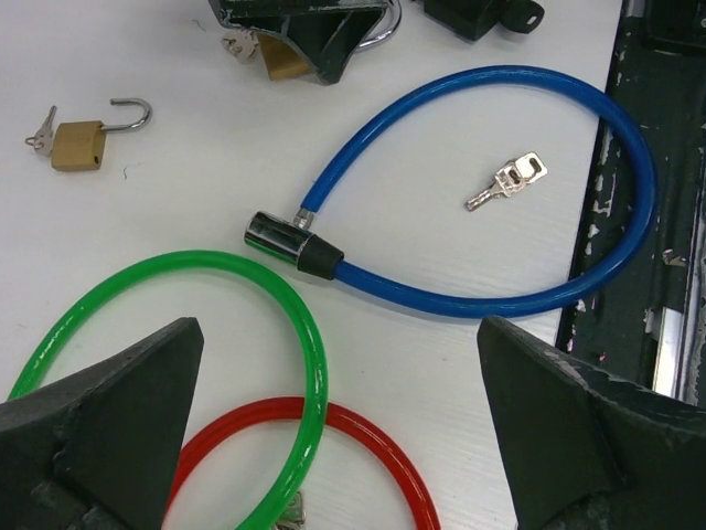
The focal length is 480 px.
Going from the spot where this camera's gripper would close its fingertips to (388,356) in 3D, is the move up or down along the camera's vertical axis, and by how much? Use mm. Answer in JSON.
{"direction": "down", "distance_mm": 35}

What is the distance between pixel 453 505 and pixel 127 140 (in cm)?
32.4

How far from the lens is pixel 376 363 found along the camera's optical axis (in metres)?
0.28

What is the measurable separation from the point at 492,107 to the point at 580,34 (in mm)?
90

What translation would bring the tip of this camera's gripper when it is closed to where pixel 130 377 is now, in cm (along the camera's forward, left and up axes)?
(-5.1, 4.2, -0.4)

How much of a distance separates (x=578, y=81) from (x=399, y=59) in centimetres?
12.3

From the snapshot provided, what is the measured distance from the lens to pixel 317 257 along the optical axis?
11.12 inches

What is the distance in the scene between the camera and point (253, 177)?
328 mm

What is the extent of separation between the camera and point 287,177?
0.33 meters

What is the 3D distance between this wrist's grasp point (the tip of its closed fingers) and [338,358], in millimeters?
140

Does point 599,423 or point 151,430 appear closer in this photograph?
point 599,423

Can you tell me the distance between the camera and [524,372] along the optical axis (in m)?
0.11

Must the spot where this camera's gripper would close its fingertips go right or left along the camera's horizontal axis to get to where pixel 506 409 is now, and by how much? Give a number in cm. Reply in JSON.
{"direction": "right", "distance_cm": 4.4}

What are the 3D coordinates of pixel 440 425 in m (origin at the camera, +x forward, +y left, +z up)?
(0.269, -0.049, -0.091)

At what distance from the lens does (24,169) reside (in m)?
0.34

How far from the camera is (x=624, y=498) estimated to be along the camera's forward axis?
0.237 feet

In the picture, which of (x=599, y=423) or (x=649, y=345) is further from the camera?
(x=649, y=345)

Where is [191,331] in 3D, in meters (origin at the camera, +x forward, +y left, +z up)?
(0.137, 0.047, -0.019)

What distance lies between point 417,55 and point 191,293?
0.762 ft

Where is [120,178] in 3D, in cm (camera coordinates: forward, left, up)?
(33.6, 16.5, 6.2)

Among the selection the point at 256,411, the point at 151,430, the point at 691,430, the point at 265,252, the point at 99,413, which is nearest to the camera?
the point at 691,430

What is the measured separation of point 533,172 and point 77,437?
29.7cm

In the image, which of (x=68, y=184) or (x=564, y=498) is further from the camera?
(x=68, y=184)

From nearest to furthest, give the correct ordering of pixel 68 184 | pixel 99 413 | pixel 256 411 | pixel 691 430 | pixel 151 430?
pixel 691 430, pixel 99 413, pixel 151 430, pixel 256 411, pixel 68 184

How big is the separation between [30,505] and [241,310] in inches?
9.18

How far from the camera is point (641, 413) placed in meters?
0.08

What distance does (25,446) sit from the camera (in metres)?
0.07
